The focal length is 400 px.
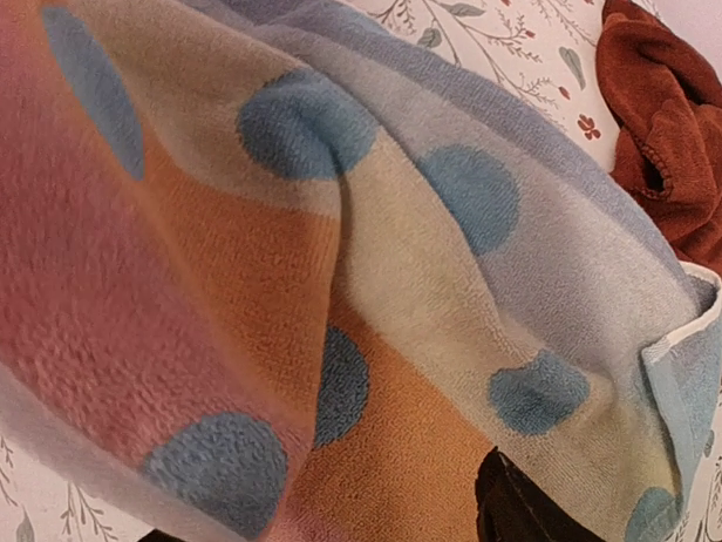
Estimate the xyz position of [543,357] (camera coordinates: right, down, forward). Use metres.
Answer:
(0.069, 0.032, 0.138)

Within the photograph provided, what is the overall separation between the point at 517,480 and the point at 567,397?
0.078 m

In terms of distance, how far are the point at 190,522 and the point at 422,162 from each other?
5.19 inches

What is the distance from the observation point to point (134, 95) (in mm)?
113

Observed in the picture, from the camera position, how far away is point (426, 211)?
128 mm

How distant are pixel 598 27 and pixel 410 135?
0.212m

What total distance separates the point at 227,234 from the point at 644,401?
196mm

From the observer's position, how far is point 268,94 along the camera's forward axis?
0.123 meters

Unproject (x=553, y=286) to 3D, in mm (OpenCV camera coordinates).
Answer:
(75, 6, 144)

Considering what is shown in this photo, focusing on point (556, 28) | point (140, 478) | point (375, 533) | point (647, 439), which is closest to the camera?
point (140, 478)

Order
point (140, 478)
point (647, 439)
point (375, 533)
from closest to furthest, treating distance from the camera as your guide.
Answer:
point (140, 478) → point (375, 533) → point (647, 439)

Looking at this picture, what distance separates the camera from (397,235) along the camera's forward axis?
12.9cm

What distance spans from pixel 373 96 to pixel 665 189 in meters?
0.131

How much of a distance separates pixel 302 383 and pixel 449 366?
0.052 meters

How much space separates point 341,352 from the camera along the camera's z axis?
0.131 metres

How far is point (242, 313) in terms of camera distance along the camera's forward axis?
0.116 m

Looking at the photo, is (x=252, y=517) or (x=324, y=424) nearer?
(x=252, y=517)

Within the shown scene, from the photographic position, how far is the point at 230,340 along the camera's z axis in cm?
10.9

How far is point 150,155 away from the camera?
0.114 m

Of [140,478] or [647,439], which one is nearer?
[140,478]

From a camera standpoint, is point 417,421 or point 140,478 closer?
point 140,478

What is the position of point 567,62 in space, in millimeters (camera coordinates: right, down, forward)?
(124, -124, 194)

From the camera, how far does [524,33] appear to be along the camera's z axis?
190 millimetres
